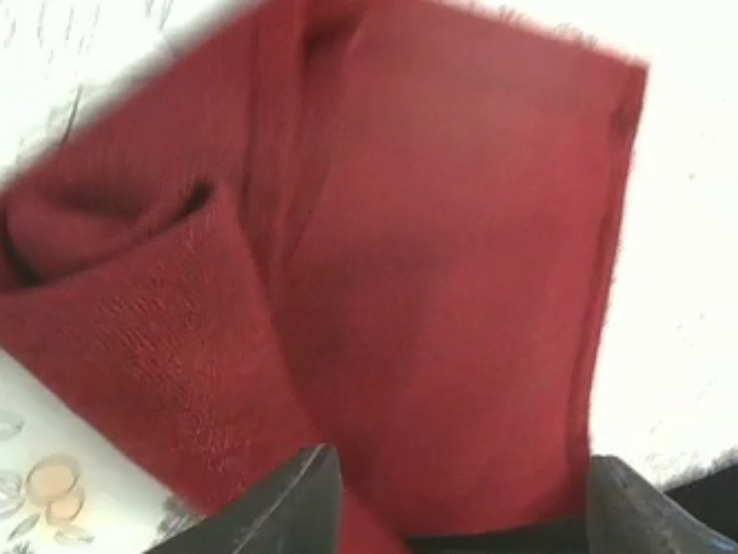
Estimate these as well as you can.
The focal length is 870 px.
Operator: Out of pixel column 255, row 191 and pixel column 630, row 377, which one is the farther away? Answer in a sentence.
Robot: Of pixel column 255, row 191 and pixel column 630, row 377, the one sitting further away is pixel column 630, row 377.
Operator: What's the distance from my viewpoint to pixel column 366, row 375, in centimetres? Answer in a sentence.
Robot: The photo places pixel column 366, row 375 at a depth of 25.6 cm.
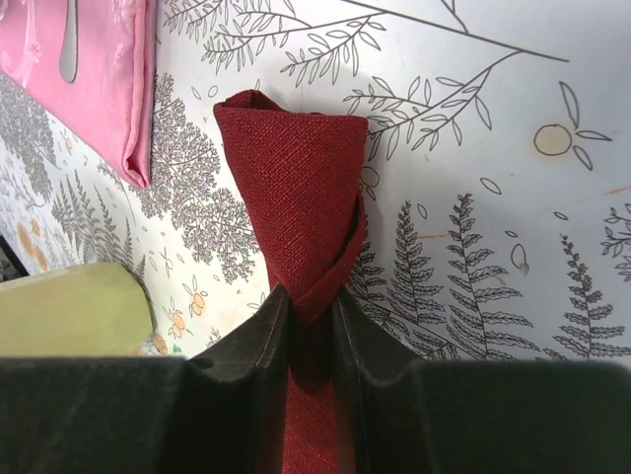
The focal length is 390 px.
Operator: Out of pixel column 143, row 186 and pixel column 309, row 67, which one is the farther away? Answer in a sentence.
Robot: Of pixel column 143, row 186 and pixel column 309, row 67, the one sitting further away is pixel column 143, row 186.
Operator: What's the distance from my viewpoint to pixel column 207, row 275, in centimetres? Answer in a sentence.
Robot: The photo places pixel column 207, row 275 at a depth of 21.7 cm.
